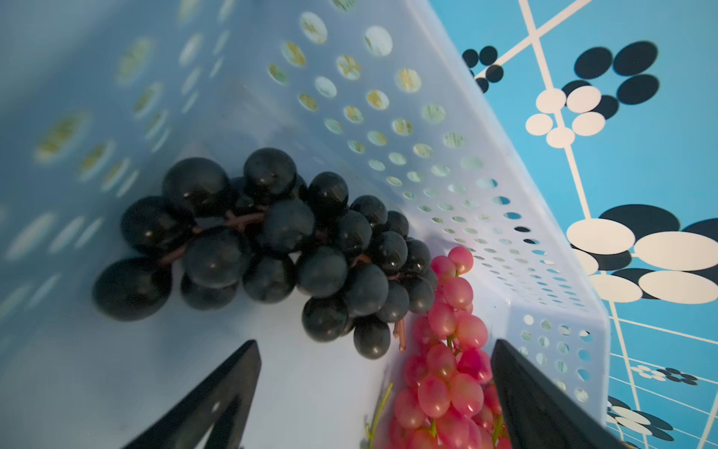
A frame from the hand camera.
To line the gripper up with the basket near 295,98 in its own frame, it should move 3cm to the left and 8cm up.
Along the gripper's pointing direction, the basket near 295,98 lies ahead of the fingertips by 6cm.
